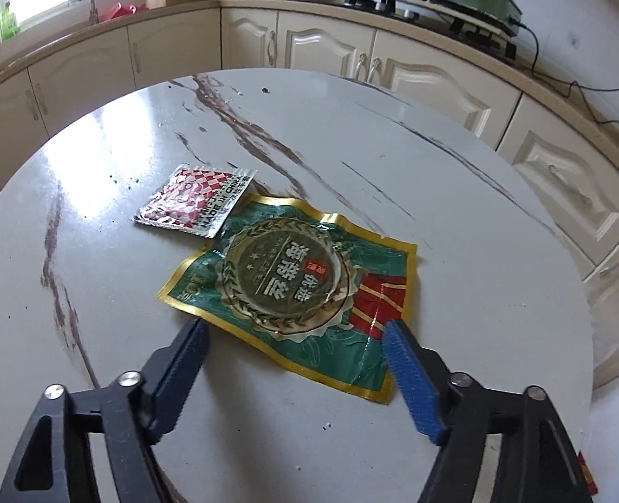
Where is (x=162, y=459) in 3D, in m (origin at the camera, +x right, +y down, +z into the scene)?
(-0.059, 0.087, 0.085)

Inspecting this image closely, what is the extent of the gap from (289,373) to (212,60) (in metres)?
1.45

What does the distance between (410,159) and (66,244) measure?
281mm

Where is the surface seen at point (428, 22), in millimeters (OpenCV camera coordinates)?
(394, -721, 641)

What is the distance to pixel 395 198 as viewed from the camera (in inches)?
7.78

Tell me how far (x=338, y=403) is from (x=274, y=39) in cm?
113.4

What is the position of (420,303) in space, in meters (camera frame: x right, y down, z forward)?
(0.061, 0.028, 0.146)

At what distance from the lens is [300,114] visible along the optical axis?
26.4 cm

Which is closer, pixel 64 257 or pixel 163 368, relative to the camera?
pixel 163 368

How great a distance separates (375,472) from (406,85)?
2.614 feet

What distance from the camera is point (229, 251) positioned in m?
0.15

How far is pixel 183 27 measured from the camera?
2.857 feet

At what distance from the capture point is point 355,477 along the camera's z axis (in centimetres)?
9.1

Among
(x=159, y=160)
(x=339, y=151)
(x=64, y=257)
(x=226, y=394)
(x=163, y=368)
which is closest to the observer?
(x=163, y=368)

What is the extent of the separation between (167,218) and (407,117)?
27.9 cm

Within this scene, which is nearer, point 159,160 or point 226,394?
point 226,394

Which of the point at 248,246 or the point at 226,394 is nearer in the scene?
the point at 226,394

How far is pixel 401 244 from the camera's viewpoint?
0.557 ft

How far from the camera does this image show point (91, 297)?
0.405 ft

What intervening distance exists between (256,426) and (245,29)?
50.77 inches

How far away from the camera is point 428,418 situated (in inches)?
2.67

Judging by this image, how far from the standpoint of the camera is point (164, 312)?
0.416ft

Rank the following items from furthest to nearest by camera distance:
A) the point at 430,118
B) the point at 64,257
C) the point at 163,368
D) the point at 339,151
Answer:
the point at 430,118, the point at 339,151, the point at 64,257, the point at 163,368
